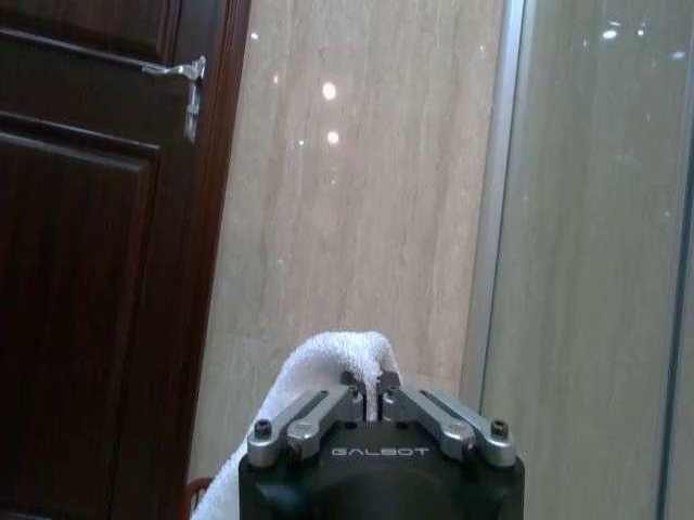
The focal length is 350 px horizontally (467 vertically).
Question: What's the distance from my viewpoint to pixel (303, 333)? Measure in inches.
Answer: Roughly 27.6 inches.

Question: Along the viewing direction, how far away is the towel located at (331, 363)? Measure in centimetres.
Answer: Roughly 20.9 centimetres.

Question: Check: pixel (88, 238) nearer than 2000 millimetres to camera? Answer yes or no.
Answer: Yes.

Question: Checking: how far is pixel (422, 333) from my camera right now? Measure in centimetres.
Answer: Roughly 71.2 centimetres.

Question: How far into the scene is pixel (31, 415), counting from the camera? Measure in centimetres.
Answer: Roughly 77.9 centimetres.

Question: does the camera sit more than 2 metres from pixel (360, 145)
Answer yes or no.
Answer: No.

